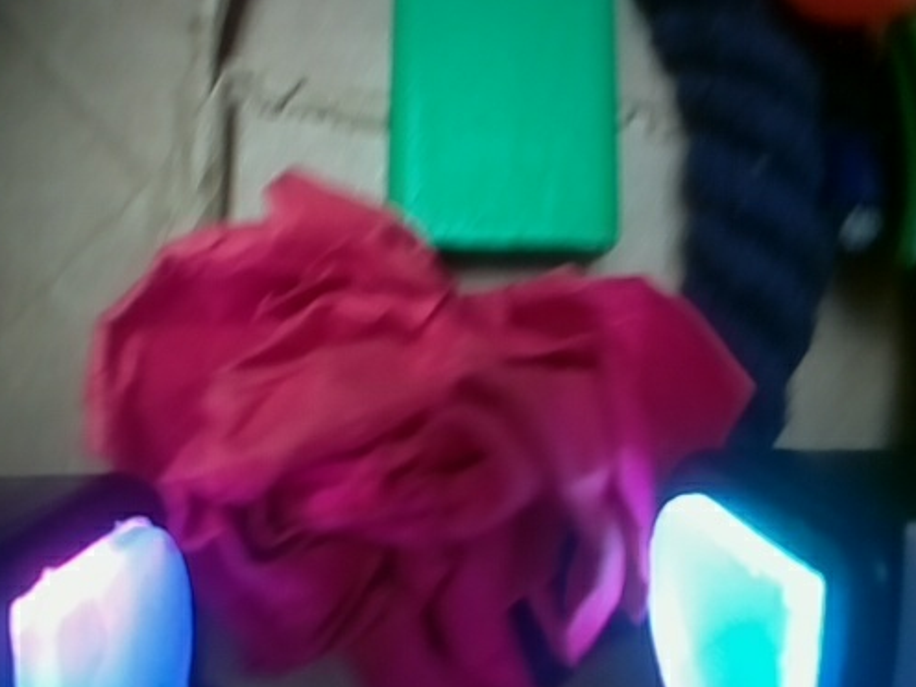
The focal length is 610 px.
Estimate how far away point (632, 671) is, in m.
0.087
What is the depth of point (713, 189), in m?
0.079
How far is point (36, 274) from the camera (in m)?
0.097
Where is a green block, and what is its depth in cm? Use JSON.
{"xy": [505, 52], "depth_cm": 7.9}
